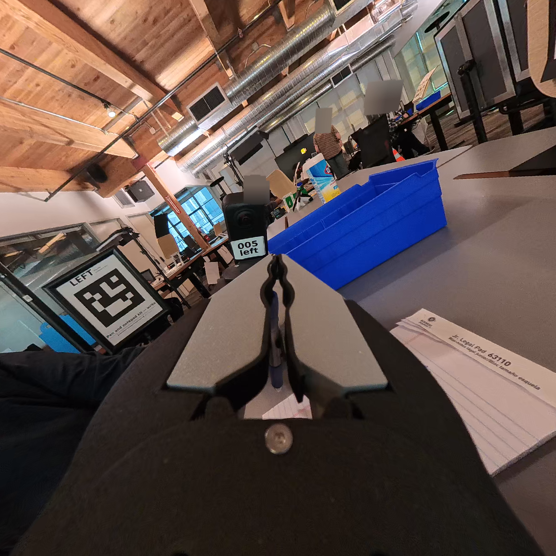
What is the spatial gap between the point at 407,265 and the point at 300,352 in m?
0.320

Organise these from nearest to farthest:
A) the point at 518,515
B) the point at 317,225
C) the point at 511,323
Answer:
the point at 518,515, the point at 511,323, the point at 317,225

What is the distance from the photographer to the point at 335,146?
11.263 feet

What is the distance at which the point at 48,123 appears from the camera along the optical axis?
3.058m

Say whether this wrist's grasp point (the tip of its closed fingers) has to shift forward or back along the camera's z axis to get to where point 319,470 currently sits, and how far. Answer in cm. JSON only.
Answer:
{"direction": "back", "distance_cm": 10.7}

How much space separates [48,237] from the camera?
3.875 m

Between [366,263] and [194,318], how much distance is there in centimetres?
33.8

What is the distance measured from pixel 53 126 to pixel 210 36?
243.2cm

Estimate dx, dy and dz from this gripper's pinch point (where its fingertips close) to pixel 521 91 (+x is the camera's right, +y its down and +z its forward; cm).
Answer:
(73.3, -54.4, 54.8)

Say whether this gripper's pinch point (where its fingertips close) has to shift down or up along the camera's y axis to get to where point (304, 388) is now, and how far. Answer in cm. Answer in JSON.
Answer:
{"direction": "down", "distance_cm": 5.0}

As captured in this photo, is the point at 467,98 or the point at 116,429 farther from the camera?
the point at 467,98

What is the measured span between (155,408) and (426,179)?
1.318ft

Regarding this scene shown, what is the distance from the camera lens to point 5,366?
1.136 ft

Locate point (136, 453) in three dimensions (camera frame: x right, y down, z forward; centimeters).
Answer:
(-2.9, 3.6, 4.7)

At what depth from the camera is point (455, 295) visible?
242 millimetres

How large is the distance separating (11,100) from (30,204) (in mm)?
1533

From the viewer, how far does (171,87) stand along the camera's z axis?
3.959 metres

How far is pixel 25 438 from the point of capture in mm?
296

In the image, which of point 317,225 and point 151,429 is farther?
point 317,225

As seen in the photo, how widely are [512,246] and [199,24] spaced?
478.3 cm

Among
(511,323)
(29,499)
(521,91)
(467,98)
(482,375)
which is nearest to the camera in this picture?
(482,375)

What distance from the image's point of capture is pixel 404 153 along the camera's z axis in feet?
14.024

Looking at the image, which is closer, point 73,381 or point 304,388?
point 304,388

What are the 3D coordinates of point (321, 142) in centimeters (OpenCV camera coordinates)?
(64.5, -198.8, 343.2)

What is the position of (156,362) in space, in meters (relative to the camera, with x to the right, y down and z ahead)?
(-0.037, 0.025, 0.070)

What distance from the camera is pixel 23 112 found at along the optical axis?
2.807 meters

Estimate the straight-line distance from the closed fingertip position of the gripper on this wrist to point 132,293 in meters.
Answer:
0.881
